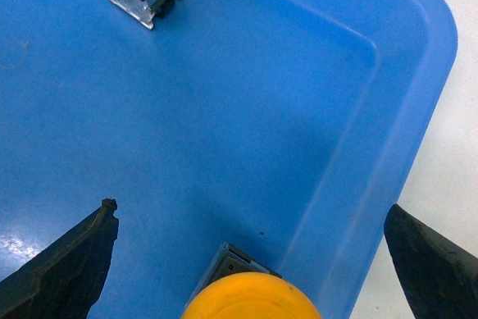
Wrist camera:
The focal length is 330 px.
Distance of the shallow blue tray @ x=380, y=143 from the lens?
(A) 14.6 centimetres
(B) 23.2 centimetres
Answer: (A)
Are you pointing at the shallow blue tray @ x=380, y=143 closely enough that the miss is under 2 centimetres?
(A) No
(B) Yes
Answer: (A)
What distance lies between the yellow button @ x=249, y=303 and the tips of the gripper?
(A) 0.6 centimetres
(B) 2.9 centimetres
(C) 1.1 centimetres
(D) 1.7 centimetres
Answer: (B)
